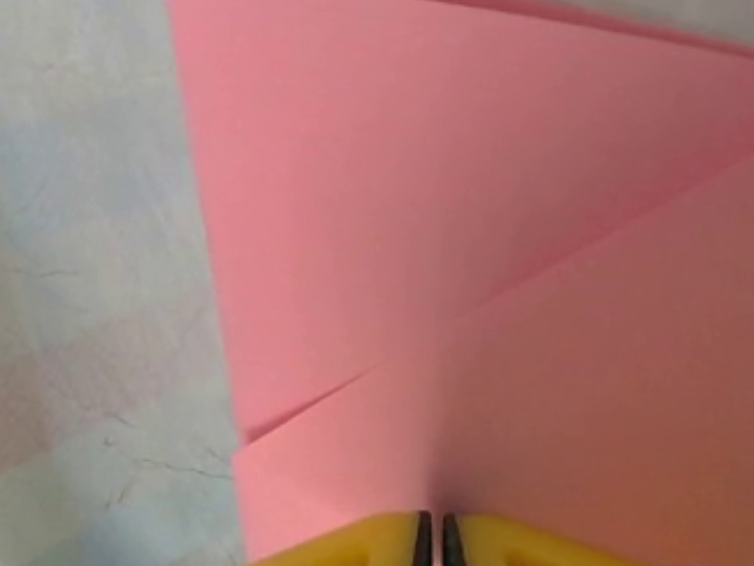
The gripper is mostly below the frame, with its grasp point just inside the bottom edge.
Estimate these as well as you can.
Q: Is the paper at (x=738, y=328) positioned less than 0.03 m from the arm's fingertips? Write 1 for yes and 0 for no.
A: 0
